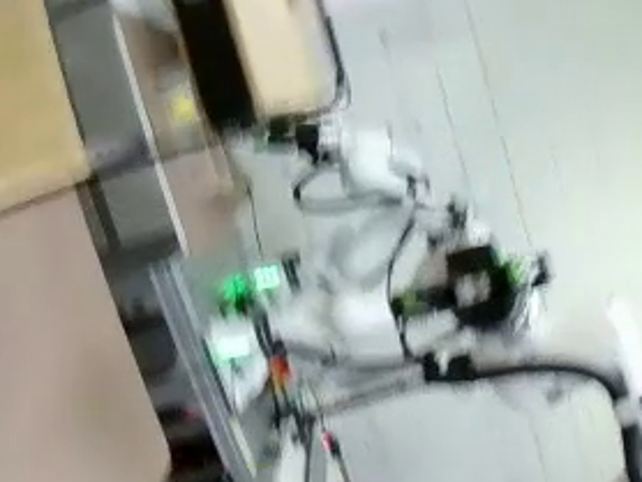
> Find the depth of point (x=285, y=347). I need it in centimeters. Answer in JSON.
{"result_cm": 214.0}
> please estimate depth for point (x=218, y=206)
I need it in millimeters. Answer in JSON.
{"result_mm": 2281}
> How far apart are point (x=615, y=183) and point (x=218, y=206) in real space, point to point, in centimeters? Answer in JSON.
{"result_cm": 180.7}
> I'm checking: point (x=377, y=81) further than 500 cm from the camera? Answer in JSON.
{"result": false}
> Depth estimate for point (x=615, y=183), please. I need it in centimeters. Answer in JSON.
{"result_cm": 329.9}
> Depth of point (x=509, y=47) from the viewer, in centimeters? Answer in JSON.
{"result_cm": 329.1}
